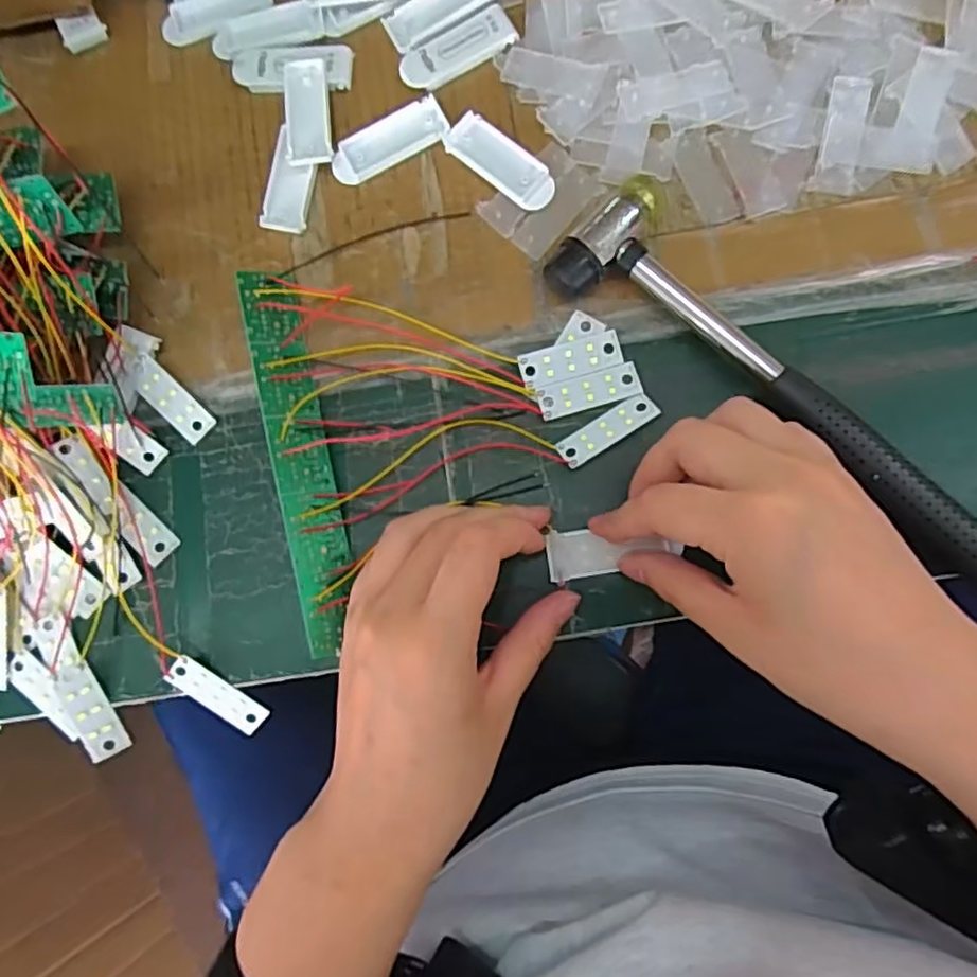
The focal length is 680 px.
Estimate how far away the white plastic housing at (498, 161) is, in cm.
31.9
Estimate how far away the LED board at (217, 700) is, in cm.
30.3
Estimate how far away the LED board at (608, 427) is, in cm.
30.1
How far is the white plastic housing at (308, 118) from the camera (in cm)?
32.5
